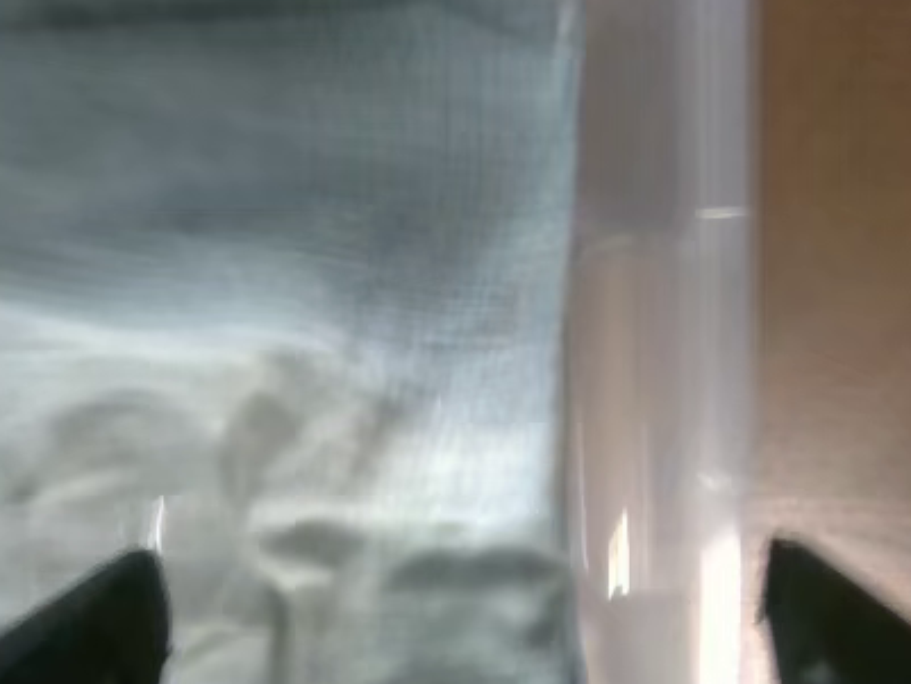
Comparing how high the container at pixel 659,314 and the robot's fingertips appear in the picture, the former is higher.
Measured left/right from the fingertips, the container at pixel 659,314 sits 3.1 inches to the right.
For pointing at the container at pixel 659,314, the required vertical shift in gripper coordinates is down.
